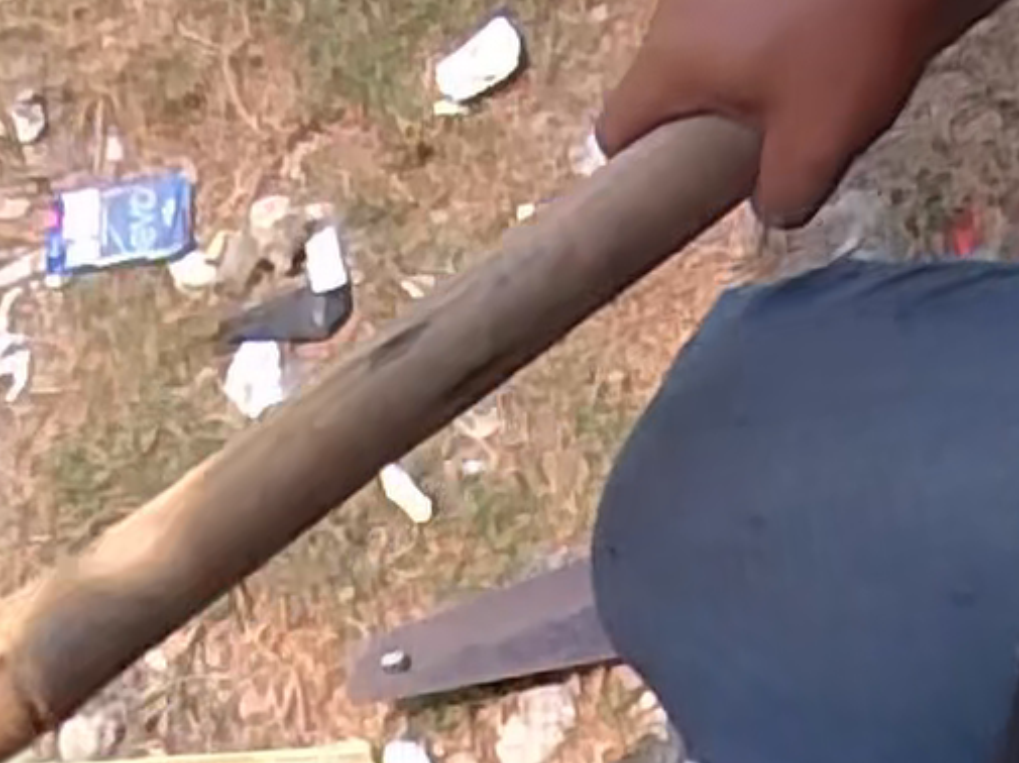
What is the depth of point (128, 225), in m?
1.148
